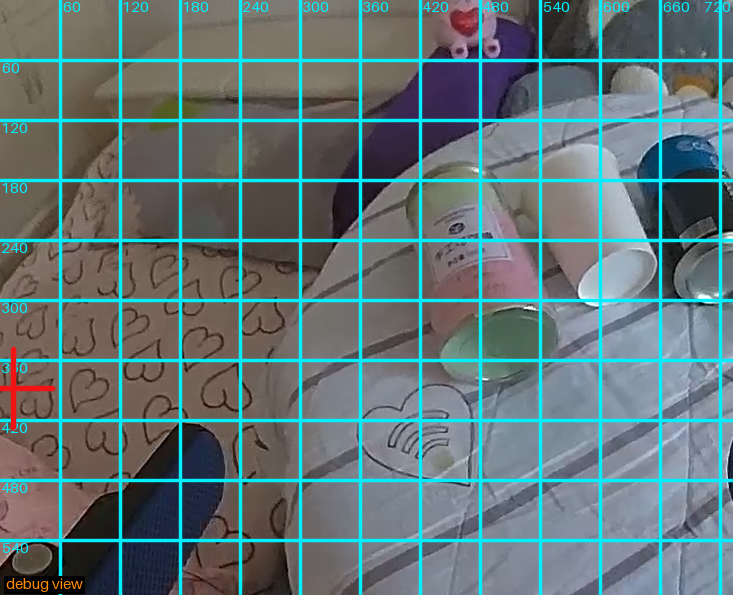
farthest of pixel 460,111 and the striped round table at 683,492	pixel 460,111
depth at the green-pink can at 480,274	307 millimetres
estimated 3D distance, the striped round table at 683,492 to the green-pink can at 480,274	152 millimetres
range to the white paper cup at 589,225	331 millimetres
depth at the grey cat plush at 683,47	816 millimetres
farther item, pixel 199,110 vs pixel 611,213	pixel 199,110
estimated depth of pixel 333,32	1401 millimetres
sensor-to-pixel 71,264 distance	1229 millimetres
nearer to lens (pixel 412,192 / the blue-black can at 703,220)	the blue-black can at 703,220
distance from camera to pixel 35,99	1602 millimetres
